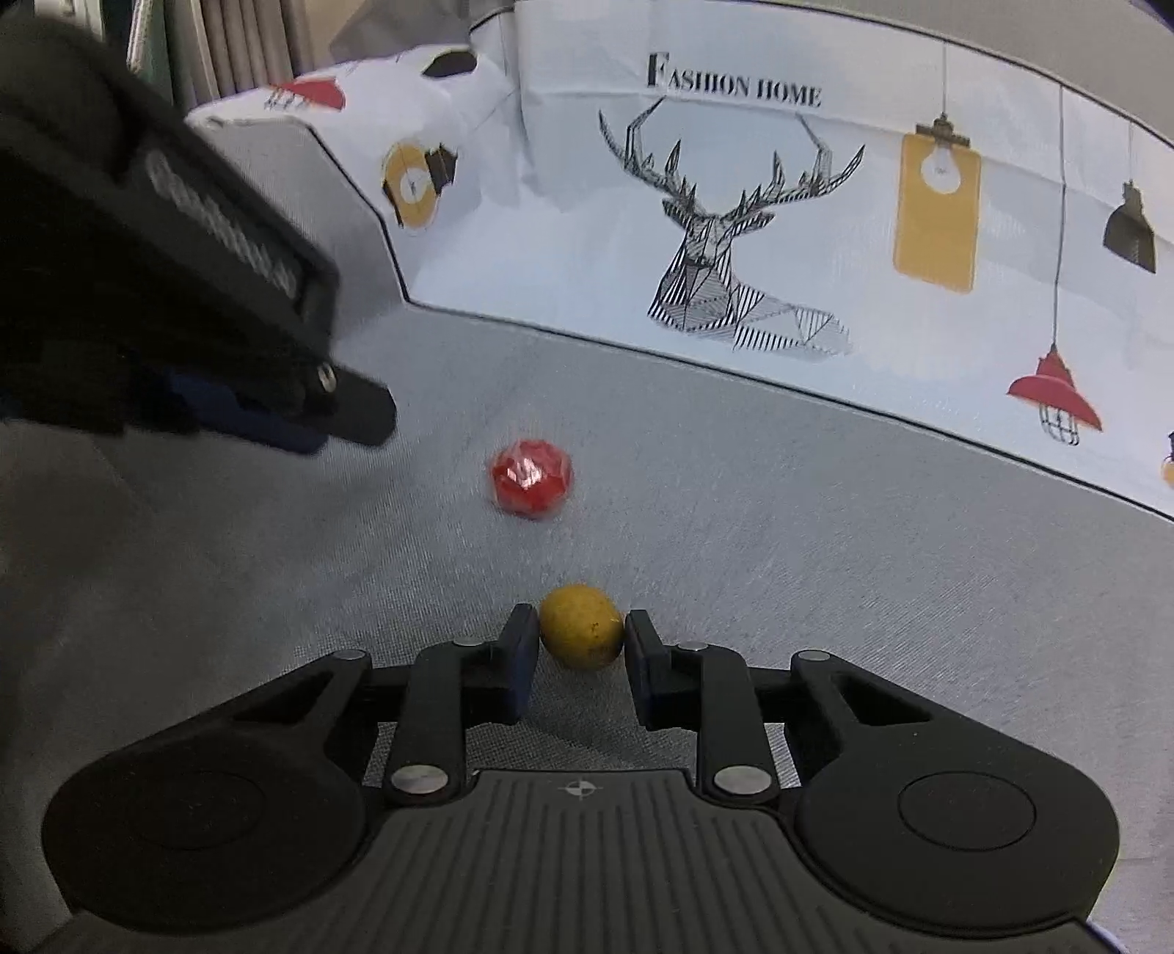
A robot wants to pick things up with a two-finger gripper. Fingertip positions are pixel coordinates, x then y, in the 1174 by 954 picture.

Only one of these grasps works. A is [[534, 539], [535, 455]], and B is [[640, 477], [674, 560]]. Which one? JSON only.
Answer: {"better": "A", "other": "misses"}

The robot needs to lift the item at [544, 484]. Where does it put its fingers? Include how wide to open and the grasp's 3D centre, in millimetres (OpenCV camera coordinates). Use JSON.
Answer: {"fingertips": [[473, 547], [588, 443]], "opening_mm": 70, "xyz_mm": [-20, 0, 223]}

